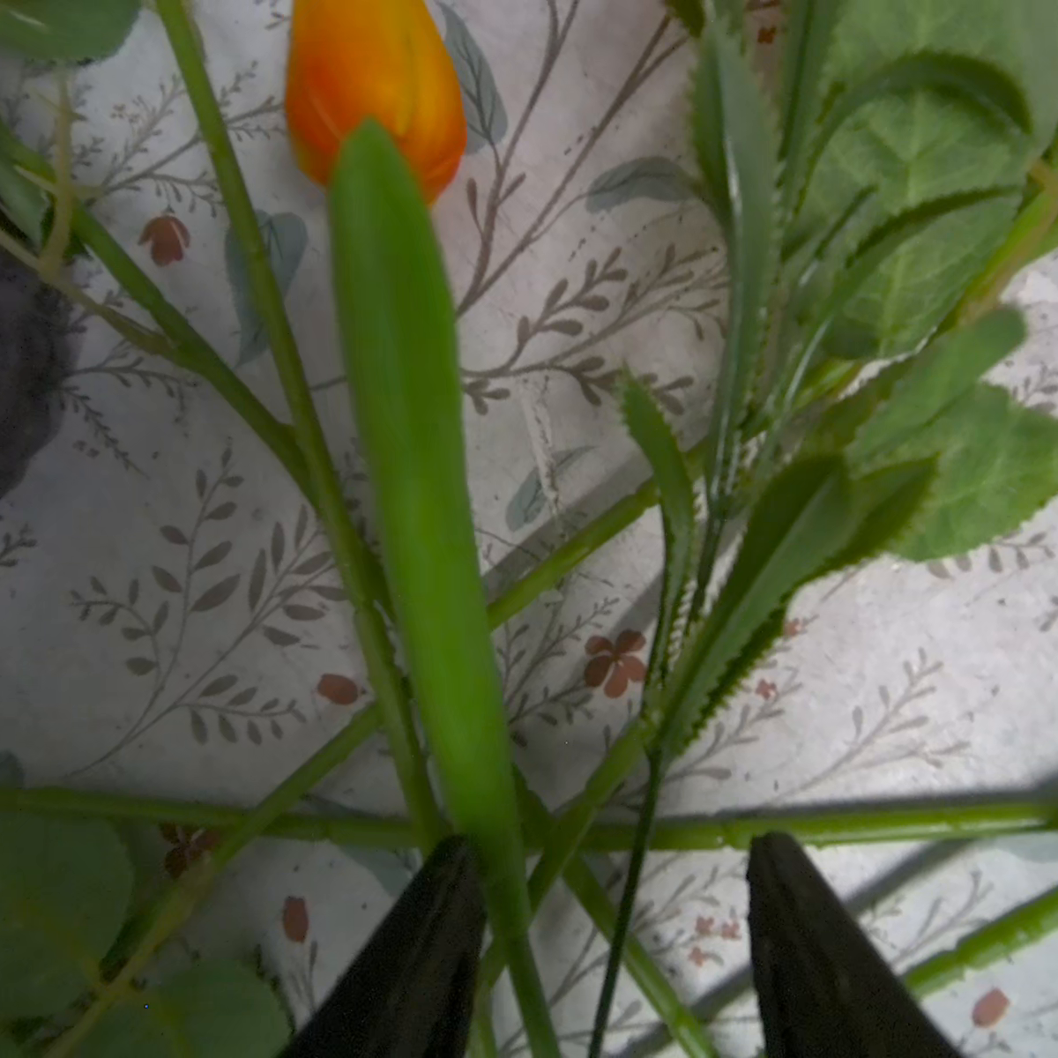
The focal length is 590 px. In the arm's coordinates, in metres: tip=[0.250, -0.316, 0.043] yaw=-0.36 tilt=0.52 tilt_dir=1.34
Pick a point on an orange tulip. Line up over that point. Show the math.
Orange tulip: pixel (374, 92)
Where the gripper would land: (618, 793)
Error right in the picture ≈ -0.041 m
Error up in the picture ≈ 0.122 m
Picture right, in the arm's axes = (cos(yaw), sin(yaw)) = (cos(-0.36), sin(-0.36)) = (0.936, -0.352)
Picture up, in the arm's axes = (-sin(yaw), cos(yaw)) = (0.352, 0.936)
Move = error right × picture right + error up × picture up = -0.041 × (0.936, -0.352) + 0.122 × (0.352, 0.936) = (0.005, 0.129) m
Target = tip + move = (0.250, -0.316) + (0.005, 0.129) = (0.255, -0.187) m
Length of the move = √(0.005² + 0.129²) = 0.129 m
Lined up already (within 0.02 m)? 0.129 ≥ 0.02, so no
